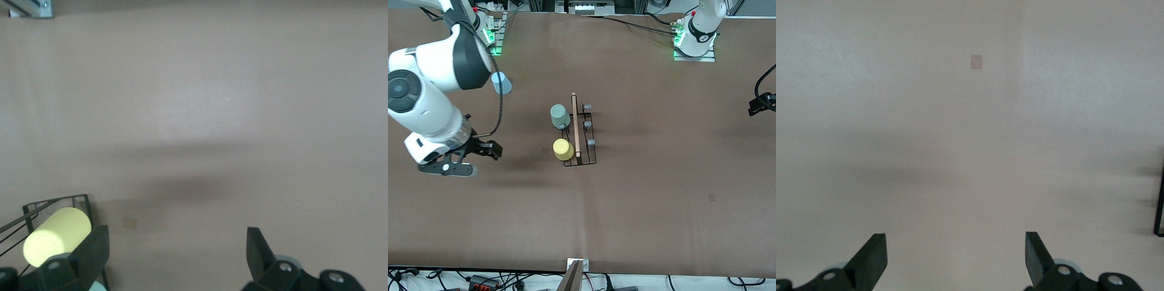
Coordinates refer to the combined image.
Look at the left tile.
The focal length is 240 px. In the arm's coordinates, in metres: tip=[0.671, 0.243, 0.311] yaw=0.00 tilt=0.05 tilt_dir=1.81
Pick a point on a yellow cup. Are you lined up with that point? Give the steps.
Yellow cup: at (56, 235)
Where the gripper would land: (190, 165)
Offset right in the picture ≈ -0.197 m
Offset up in the picture ≈ -0.081 m
Picture right, in the arm's axes = (cos(yaw), sin(yaw)) = (cos(0.00), sin(0.00)) = (1.000, 0.000)
Picture up, in the arm's axes = (-sin(yaw), cos(yaw)) = (0.000, 1.000)
Move = offset right · picture right + offset up · picture up = -0.197 · (1.000, 0.000) + (-0.081) · (0.000, 1.000) = (-0.197, -0.081) m
Goal = tip + move = (0.671, 0.243) + (-0.197, -0.081) = (0.474, 0.162) m
Distance to move = √((-0.197)² + (-0.081)²) = 0.213 m
Lined up (within 0.02 m)? 0.213 ≥ 0.02, so no
